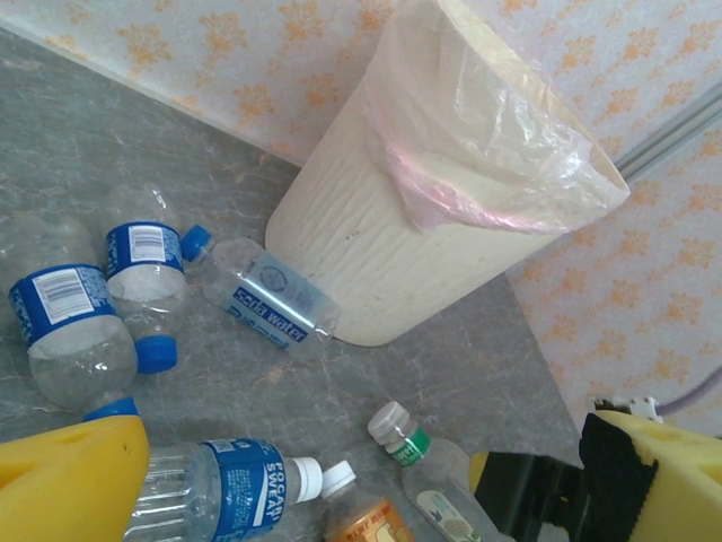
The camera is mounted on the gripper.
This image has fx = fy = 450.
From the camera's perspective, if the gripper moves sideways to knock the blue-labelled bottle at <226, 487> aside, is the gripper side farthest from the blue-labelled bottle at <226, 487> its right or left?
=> right
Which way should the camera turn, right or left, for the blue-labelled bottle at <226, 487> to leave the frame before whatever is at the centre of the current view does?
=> right
